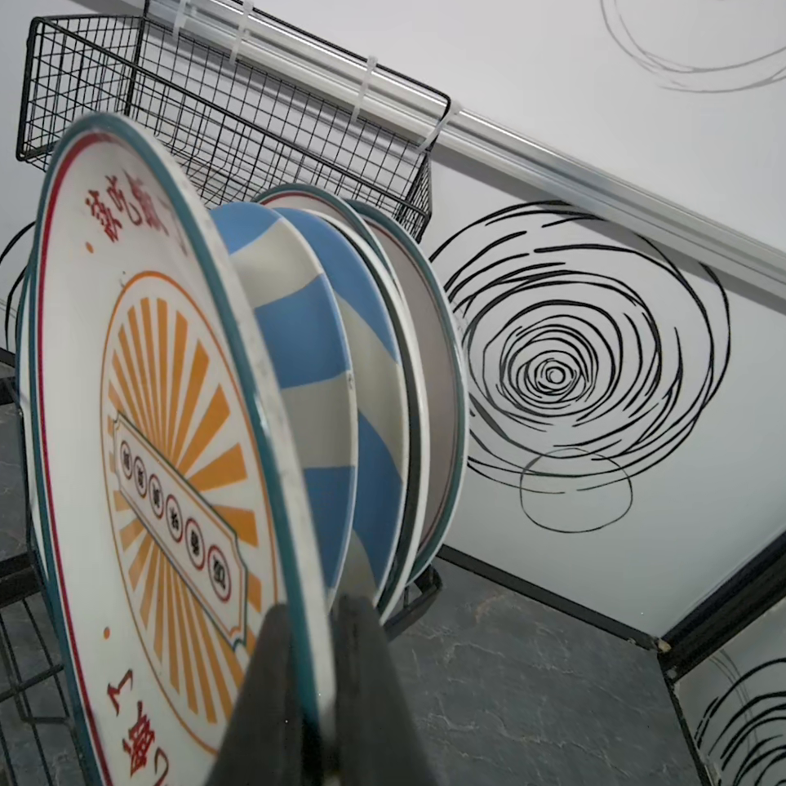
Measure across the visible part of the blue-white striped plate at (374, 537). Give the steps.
Physical size ~ 12.4 cm
Edge pixels: (333, 222), (391, 569)
Size in the image = sqrt((391 - 333)**2 + (569 - 222)**2) = 352 px
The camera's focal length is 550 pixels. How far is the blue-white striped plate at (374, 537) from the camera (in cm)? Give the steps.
Distance = focal length * physical size / size in the image = 550 * 12.4 / 352 = 19.4 cm
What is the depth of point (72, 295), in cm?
19.7
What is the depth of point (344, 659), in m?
0.077
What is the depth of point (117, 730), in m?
0.181
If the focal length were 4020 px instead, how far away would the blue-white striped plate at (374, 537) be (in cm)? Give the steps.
Distance = focal length * physical size / size in the image = 4020 * 12.4 / 352 = 141.6 cm
